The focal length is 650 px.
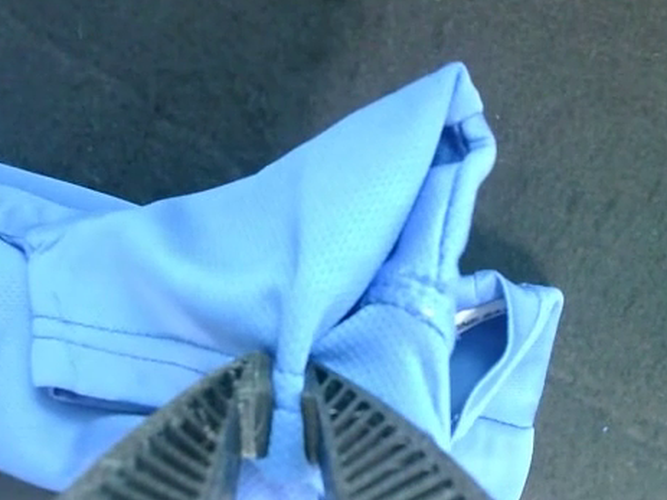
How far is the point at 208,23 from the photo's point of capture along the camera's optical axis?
215 mm

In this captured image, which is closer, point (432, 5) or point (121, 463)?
point (121, 463)

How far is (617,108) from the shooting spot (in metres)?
0.227

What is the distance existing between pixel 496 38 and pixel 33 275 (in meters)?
0.163

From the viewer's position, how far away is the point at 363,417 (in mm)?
111

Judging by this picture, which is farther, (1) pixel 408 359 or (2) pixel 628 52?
(2) pixel 628 52

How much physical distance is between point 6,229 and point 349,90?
0.113 metres

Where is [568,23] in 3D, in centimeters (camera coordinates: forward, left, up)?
(22.6, -8.0, 7.7)

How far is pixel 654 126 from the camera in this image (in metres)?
0.228

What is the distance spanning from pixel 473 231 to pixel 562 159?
39mm

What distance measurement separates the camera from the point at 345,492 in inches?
3.74

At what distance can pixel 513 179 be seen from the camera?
22.3 cm

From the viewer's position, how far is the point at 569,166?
0.224m

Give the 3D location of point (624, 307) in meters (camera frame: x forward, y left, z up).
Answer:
(0.225, -0.100, -0.020)

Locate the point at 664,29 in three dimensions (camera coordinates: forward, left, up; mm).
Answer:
(230, -114, 76)

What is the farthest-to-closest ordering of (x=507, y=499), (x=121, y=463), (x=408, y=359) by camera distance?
(x=507, y=499), (x=408, y=359), (x=121, y=463)

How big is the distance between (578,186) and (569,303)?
1.57 inches

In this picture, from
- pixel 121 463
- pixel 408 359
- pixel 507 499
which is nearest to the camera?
pixel 121 463

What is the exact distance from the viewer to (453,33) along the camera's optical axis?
0.222 meters

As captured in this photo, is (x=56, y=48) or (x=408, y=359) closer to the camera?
(x=408, y=359)

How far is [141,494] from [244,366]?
39 millimetres

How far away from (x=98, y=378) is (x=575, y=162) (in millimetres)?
167

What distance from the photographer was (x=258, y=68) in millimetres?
216
